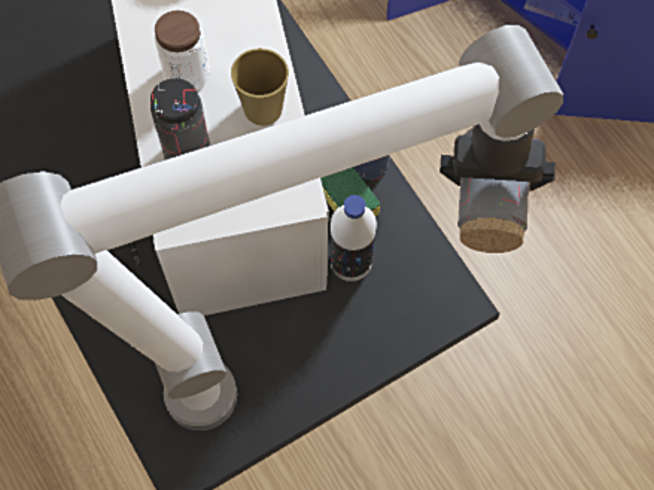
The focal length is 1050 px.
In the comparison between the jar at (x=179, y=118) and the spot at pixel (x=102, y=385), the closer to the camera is the jar at (x=179, y=118).
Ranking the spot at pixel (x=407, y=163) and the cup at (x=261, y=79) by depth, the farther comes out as the spot at pixel (x=407, y=163).
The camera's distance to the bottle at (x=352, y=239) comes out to 148 centimeters.
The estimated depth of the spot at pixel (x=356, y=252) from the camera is 151 centimeters.
